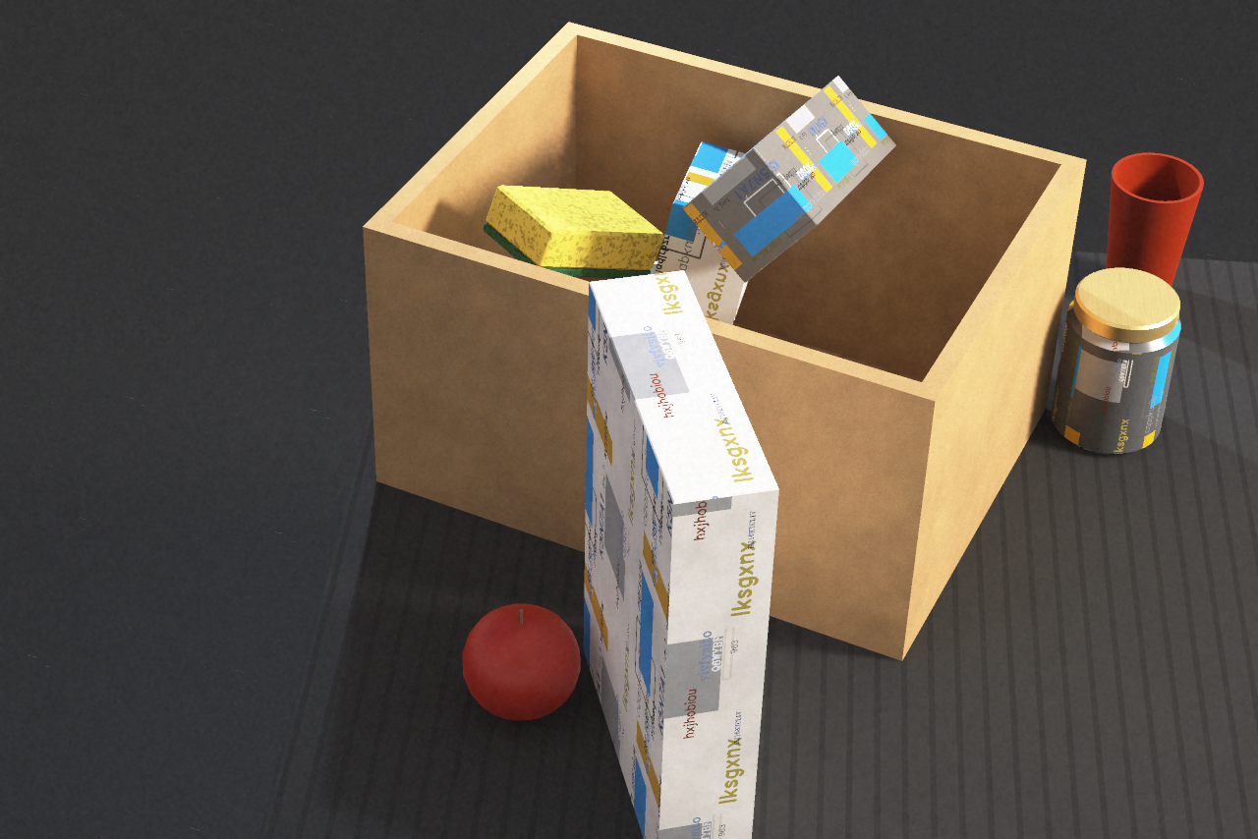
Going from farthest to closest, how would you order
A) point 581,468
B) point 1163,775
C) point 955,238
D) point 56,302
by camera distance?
point 56,302
point 955,238
point 581,468
point 1163,775

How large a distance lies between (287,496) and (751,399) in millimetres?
1233

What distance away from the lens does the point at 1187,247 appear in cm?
313.7

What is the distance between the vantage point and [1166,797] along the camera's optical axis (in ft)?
5.152

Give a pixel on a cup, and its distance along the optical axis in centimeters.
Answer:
[1151, 212], 189.6 centimeters

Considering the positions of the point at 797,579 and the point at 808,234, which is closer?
the point at 797,579

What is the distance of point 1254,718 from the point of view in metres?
1.625

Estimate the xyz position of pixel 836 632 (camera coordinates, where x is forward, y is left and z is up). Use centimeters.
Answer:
(167.1, -13.8, -14.2)

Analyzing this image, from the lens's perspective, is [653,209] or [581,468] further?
[653,209]

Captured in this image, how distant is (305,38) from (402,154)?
0.327 m

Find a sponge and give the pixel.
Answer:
[573,231]

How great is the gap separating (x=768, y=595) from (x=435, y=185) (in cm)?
46.2

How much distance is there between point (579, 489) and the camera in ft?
5.584

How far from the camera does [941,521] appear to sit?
164.1 cm

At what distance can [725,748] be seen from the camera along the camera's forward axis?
1448 millimetres

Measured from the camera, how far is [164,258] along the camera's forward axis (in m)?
3.069

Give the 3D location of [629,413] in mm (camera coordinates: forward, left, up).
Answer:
(1403, 0, 4)

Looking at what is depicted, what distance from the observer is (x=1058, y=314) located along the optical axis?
71.18 inches

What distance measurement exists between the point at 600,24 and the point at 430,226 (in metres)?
1.867
